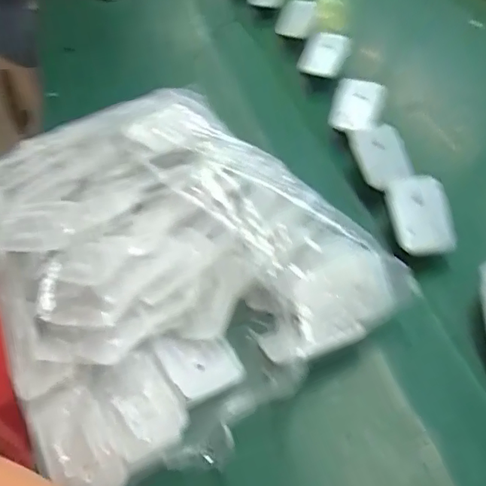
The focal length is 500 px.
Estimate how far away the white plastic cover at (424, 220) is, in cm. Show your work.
Endpoints: (411, 175), (431, 255)
True size ~ 7.0 cm
Size in pixels = sqrt((431 - 411)**2 + (255 - 175)**2) = 82 px
Distance from the camera = focal length * true size / size in pixels = 500 * 7.0 / 82 = 42.7 cm
